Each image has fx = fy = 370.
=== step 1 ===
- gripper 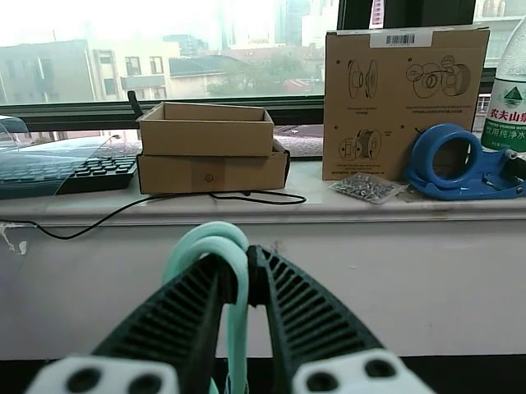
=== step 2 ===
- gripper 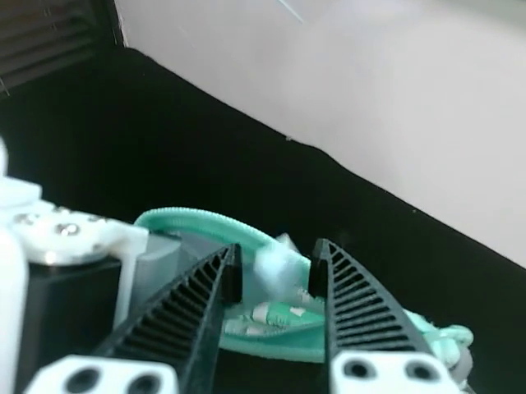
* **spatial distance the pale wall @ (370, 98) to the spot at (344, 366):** 37.2 centimeters
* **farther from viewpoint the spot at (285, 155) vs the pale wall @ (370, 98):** the spot at (285, 155)
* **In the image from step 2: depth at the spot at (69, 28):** 63.2 centimeters
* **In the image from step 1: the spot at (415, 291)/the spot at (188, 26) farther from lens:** the spot at (188, 26)
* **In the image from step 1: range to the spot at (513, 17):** 61.0 centimeters
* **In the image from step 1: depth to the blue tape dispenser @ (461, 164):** 49.3 centimeters
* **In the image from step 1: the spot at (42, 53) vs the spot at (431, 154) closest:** the spot at (431, 154)
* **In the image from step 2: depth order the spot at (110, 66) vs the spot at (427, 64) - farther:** the spot at (110, 66)
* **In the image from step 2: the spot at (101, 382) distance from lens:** 7.0 centimeters
